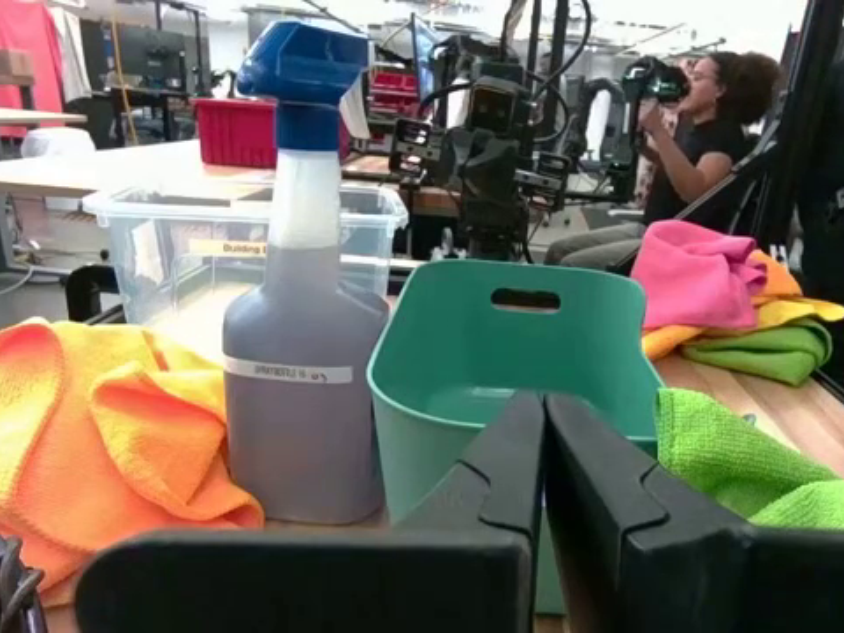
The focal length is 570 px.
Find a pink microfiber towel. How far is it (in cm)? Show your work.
Location: (695, 273)
Edge pixels: (632, 274), (765, 274)
Span in the image = 765 - 632 = 133 px
Physical span ≈ 15.1 cm
Distance from the camera = focal length · physical span / span in the image = 570 · 15.1 / 133 = 64.7 cm
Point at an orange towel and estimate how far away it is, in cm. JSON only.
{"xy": [78, 407], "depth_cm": 32.0}
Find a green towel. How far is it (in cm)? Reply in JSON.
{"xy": [781, 352], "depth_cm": 62.4}
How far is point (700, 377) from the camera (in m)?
0.59
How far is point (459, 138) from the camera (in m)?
0.56
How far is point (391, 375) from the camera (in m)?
0.34
